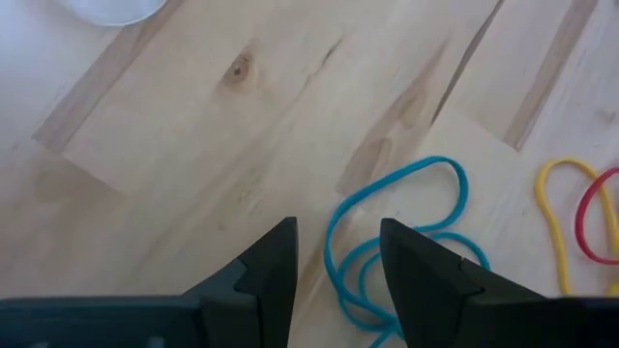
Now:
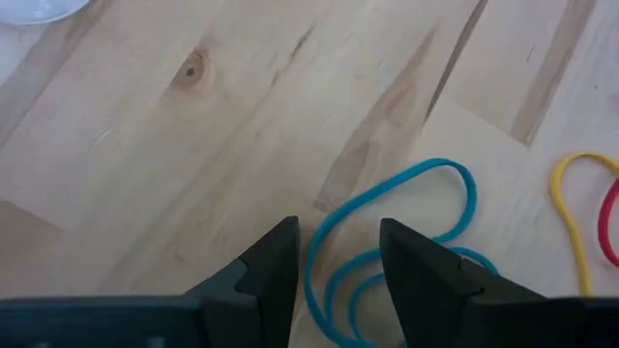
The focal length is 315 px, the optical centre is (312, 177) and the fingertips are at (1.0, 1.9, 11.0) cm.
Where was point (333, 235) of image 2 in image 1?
[350, 215]
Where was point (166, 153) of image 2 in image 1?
[214, 139]
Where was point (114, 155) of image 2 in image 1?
[171, 138]
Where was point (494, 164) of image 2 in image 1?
[487, 165]
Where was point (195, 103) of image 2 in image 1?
[240, 99]
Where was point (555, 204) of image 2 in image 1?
[539, 202]
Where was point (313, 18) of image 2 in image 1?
[343, 31]
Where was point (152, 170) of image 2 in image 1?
[201, 153]
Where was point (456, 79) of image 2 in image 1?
[461, 89]
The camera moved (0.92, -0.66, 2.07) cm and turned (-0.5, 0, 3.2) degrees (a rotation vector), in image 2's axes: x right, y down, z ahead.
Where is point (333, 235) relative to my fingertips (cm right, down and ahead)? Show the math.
Match in image 1: (350, 215)
Lens distortion: small
Corrected for the turn = (350, 215) rotated by (0.5, 0, -3.2) degrees = (352, 210)
Disparity in y = 210 - 235 = -25 px
Pixels from centre = 210 - 177 = 33 px
Depth = (focal length * move down - pixels from centre * move ahead) / disparity = (315 * (-0.66) - 33 * 2.07) / (-25) = (-207.9 - 68.31) / (-25) = -276.21 / (-25) = 11.0 cm
Right of the camera = (x - centre x) * depth / focal length = (333 - 312) * 11.0 / 315 = 0.7 cm
Down from the camera = (y - centre y) * depth / focal length = (235 - 177) * 11.0 / 315 = 2.0 cm
Offset = (right, down, depth) - fingertips = (0.7, 2.0, 11.0) - (1.0, 1.9, 11.0) = (-0.3, 0.1, 0.0) cm
Would the fingertips close on that exact spot? yes
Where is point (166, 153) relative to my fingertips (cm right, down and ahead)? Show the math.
Match in image 1: (214, 139)
Lens distortion: small
Corrected for the turn = (214, 139) rotated by (0.5, 0, -3.2) degrees = (212, 142)
Disparity in x = 212 - 166 = 46 px
Pixels from centre = 212 - 312 = -100 px
Depth = (focal length * move right - pixels from centre * move ahead) / disparity = (315 * 0.92 - (-100) * 2.07) / 46 = (289.8 - (-207)) / 46 = 496.8 / 46 = 10.8 cm
Right of the camera = (x - centre x) * depth / focal length = (166 - 312) * 10.8 / 315 = -5.0 cm
Down from the camera = (y - centre y) * depth / focal length = (153 - 177) * 10.8 / 315 = -0.8 cm
Offset = (right, down, depth) - fingertips = (-5.0, -0.8, 10.8) - (1.0, 1.9, 11.0) = (-6.0, -2.7, -0.2) cm
Would the fingertips close on that exact spot? no
